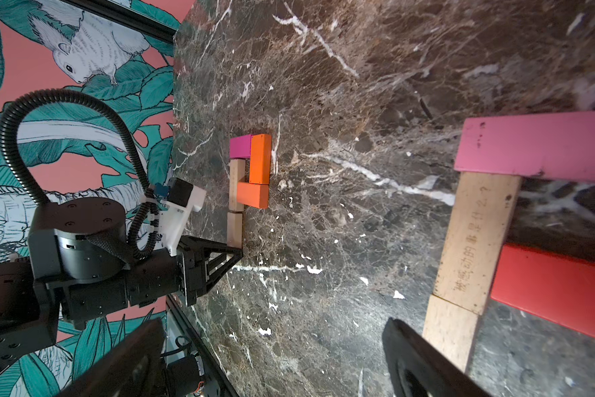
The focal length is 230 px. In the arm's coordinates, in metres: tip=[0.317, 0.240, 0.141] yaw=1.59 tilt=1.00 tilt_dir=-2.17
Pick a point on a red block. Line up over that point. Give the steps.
Red block: at (524, 284)
Where the gripper would land: (403, 278)
Offset right in the image ≈ 0.064 m
Offset up in the image ≈ 0.013 m (as if seen from straight overhead; perspective puts the point's pixel below the landing spot)
Image right, in the arm's axes = (cos(yaw), sin(yaw)) = (cos(1.59), sin(1.59)) = (-0.019, 1.000)
Image up, in the arm's axes = (-sin(yaw), cos(yaw)) = (-1.000, -0.019)
Move = offset right × image right + offset up × image up = 0.064 × (-0.019, 1.000) + 0.013 × (-1.000, -0.019) = (-0.014, 0.064) m
New position = tip + move = (0.317, 0.240) + (-0.014, 0.064) = (0.303, 0.304) m
Length of the move = √((-0.014)² + 0.064²) = 0.066 m
Lined up before the move (within 0.02 m)? 0.066 ≥ 0.02, so no
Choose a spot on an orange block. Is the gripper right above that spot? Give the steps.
Orange block: at (261, 140)
Where the gripper would land: (403, 278)
Offset right in the image ≈ -0.160 m
Offset up in the image ≈ 0.133 m
Image right, in the arm's axes = (cos(yaw), sin(yaw)) = (cos(1.59), sin(1.59)) = (-0.019, 1.000)
Image up, in the arm's axes = (-sin(yaw), cos(yaw)) = (-1.000, -0.019)
Move = offset right × image right + offset up × image up = -0.160 × (-0.019, 1.000) + 0.133 × (-1.000, -0.019) = (-0.130, -0.163) m
New position = tip + move = (0.317, 0.240) + (-0.130, -0.163) = (0.187, 0.077) m
Length of the move = √((-0.130)² + (-0.163)²) = 0.208 m
Lined up (within 0.02 m)? 0.208 ≥ 0.02, so no
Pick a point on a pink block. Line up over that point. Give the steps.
Pink block: at (524, 147)
Where the gripper would land: (403, 278)
Offset right in the image ≈ 0.066 m
Offset up in the image ≈ 0.078 m
Image right, in the arm's axes = (cos(yaw), sin(yaw)) = (cos(1.59), sin(1.59)) = (-0.019, 1.000)
Image up, in the arm's axes = (-sin(yaw), cos(yaw)) = (-1.000, -0.019)
Move = offset right × image right + offset up × image up = 0.066 × (-0.019, 1.000) + 0.078 × (-1.000, -0.019) = (-0.079, 0.065) m
New position = tip + move = (0.317, 0.240) + (-0.079, 0.065) = (0.238, 0.305) m
Length of the move = √((-0.079)² + 0.065²) = 0.102 m
Lined up before the move (within 0.02 m)? 0.102 ≥ 0.02, so no
